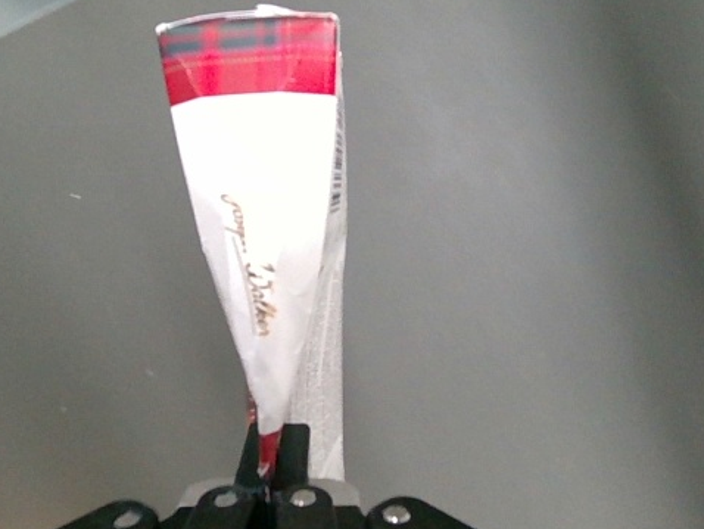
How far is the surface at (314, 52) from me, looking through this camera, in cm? 13.1 cm.
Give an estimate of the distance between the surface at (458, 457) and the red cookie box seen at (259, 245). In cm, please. 51.6 cm.
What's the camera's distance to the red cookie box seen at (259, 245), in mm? 132 mm.
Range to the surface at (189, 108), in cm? 13.1 cm.
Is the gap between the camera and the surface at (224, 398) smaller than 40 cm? No.
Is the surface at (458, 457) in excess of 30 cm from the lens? Yes.
